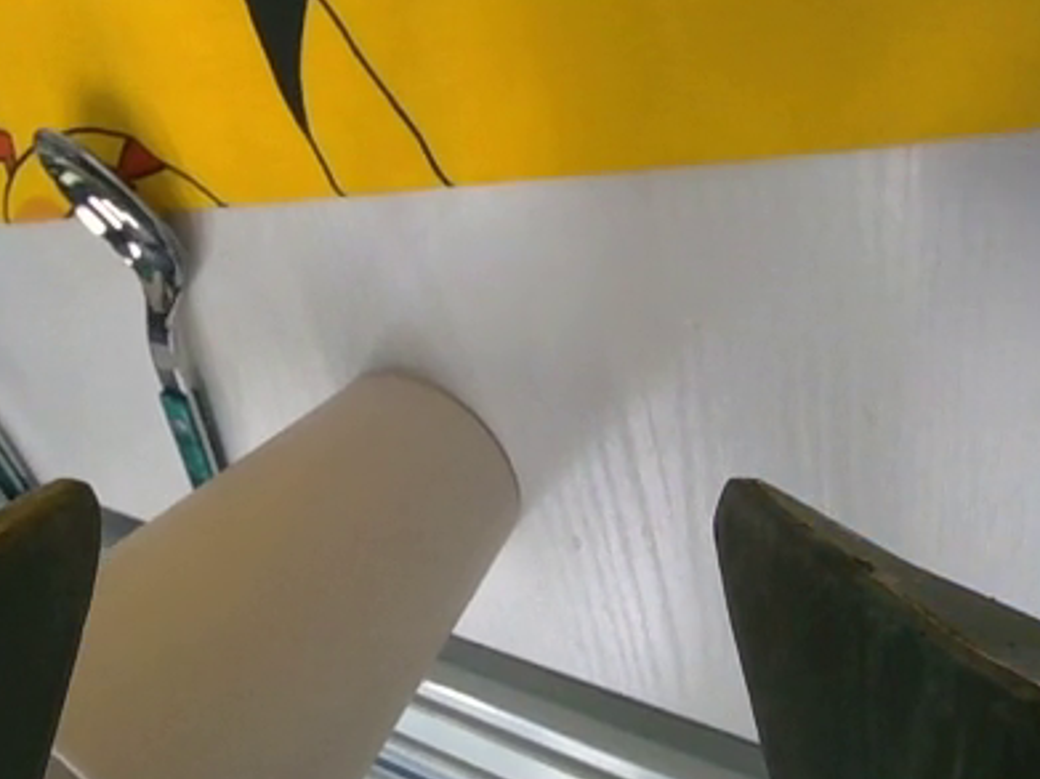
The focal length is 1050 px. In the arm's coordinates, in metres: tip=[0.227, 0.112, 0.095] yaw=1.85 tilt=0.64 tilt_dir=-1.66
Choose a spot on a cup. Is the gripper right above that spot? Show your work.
Cup: at (267, 623)
Spot straight below the gripper: (655, 243)
Offset right in the picture ≈ -0.039 m
Offset up in the picture ≈ -0.063 m
Picture right, in the arm's axes = (cos(yaw), sin(yaw)) = (cos(1.85), sin(1.85)) = (-0.276, 0.961)
Picture up, in the arm's axes = (-sin(yaw), cos(yaw)) = (-0.961, -0.276)
Move = offset right × picture right + offset up × picture up = -0.039 × (-0.276, 0.961) + (-0.063) × (-0.961, -0.276) = (0.071, -0.020) m
New position = tip + move = (0.227, 0.112) + (0.071, -0.020) = (0.298, 0.092) m
Distance to move = √(0.071² + (-0.020)²) = 0.074 m
Lined up (within 0.02 m)? 0.074 ≥ 0.02, so no
